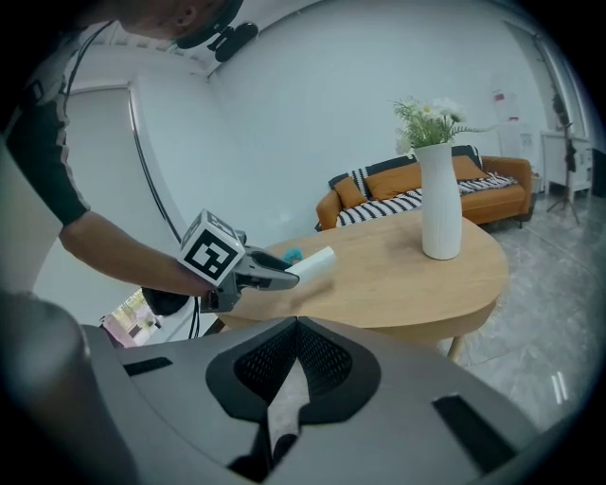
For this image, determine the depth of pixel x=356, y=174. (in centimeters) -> The depth is 119.5 cm.
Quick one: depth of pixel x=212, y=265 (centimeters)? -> I'd say 16.3 cm.
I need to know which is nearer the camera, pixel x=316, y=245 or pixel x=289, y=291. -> I'd say pixel x=289, y=291.
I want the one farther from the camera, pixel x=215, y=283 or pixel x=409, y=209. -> My answer is pixel x=409, y=209.
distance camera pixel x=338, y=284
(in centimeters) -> It's roughly 32.9 cm from the lens.
